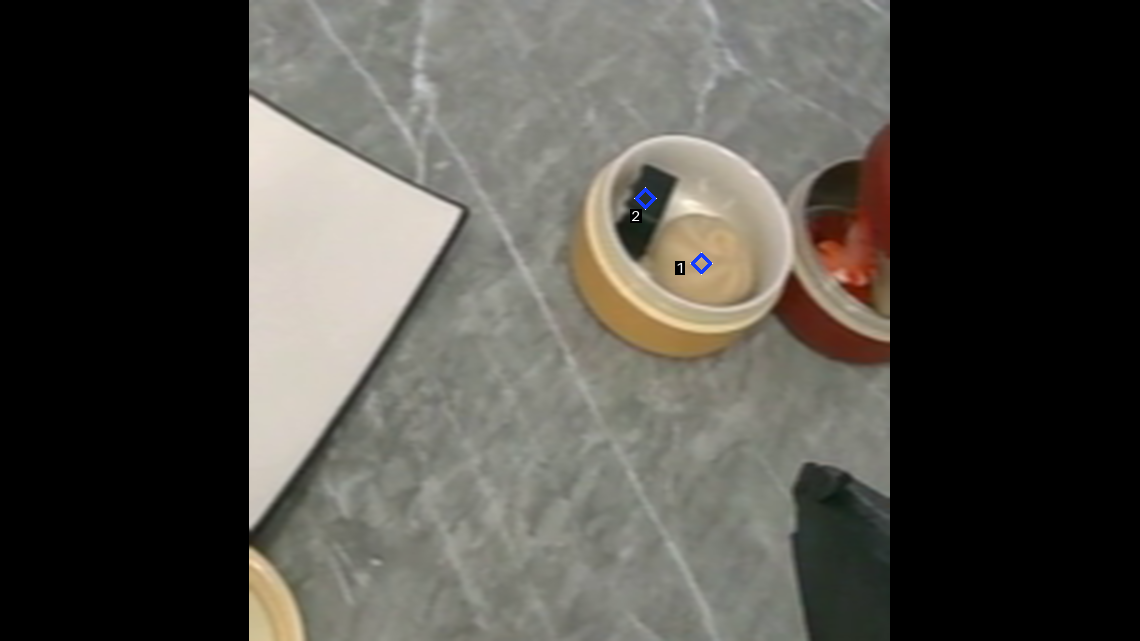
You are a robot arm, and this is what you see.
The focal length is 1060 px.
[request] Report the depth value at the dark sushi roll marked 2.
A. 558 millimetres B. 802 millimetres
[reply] A.
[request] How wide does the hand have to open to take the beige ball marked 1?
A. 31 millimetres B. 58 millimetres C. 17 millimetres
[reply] B.
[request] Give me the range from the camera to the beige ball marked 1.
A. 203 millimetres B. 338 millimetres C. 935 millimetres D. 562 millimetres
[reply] D.
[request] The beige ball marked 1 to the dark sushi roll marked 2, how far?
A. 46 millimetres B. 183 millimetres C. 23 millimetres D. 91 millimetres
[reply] A.
